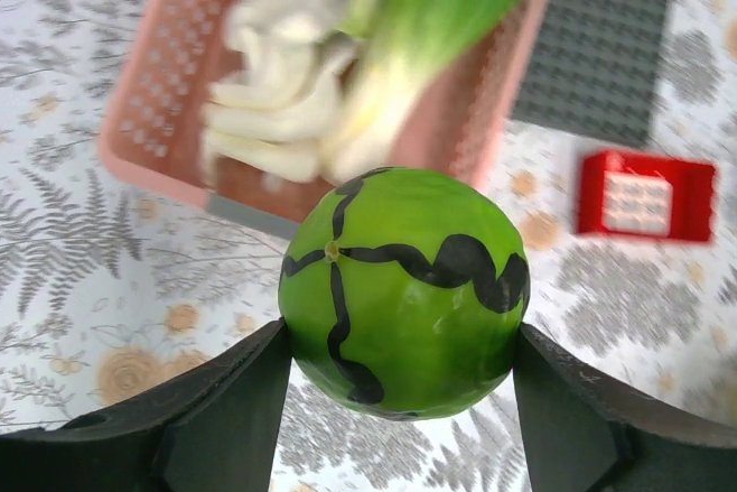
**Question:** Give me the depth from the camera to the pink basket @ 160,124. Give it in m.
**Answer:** Estimated at 0.300 meters.

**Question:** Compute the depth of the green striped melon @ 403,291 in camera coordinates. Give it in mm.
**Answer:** Close to 117 millimeters.

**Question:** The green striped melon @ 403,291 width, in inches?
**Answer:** I'd say 2.7 inches.

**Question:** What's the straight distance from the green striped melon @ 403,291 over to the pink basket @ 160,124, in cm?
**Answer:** About 25.8 centimeters apart.

